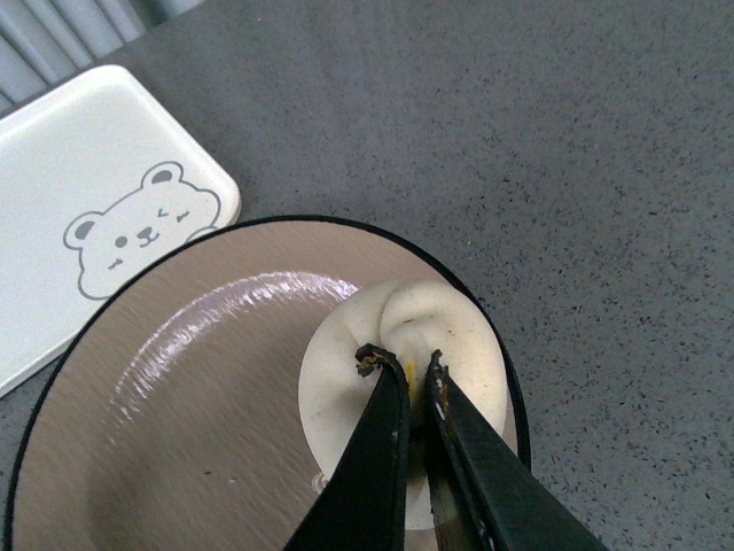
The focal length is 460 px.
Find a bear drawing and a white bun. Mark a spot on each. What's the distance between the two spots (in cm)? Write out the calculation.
Bear drawing: pixel (137, 224), depth ≈ 33.9 cm
White bun: pixel (458, 334), depth ≈ 10.3 cm
Offset across the image ≈ 19.9 cm
Depth offset = 33.9 − 10.3 = 23.6 cm
Distance = √(offset across the image² + depth offset²) = √(19.9² + 23.6²) = 30.9 cm
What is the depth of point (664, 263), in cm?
25.5
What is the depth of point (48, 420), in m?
0.211
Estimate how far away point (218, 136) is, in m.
0.374
